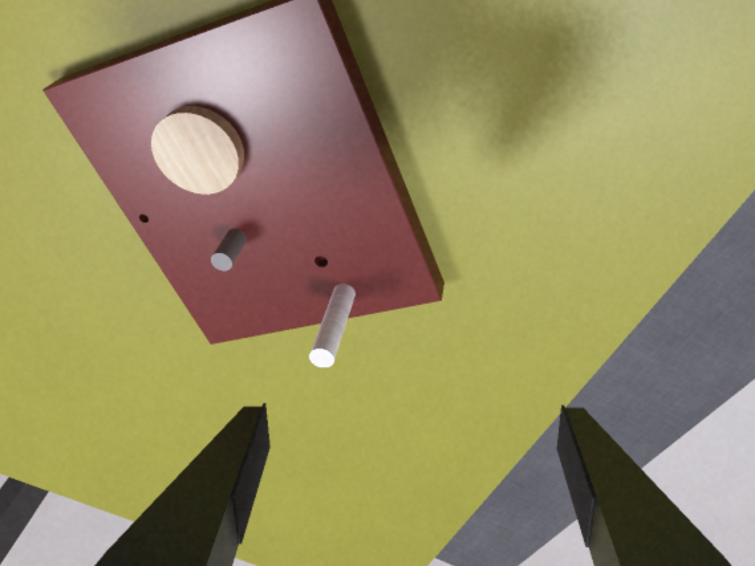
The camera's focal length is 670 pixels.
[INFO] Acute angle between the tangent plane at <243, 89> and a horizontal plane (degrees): 0
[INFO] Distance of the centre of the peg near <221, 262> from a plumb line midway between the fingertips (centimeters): 9.8
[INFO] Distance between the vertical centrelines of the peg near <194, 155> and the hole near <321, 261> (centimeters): 7.0
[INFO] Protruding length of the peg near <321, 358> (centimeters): 4.3
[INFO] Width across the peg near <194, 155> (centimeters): 3.6
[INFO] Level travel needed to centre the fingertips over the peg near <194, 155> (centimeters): 10.3
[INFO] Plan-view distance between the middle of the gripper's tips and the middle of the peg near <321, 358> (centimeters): 7.2
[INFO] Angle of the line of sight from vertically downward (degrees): 39
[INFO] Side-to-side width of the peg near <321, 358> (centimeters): 1.0
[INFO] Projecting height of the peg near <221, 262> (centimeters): 1.9
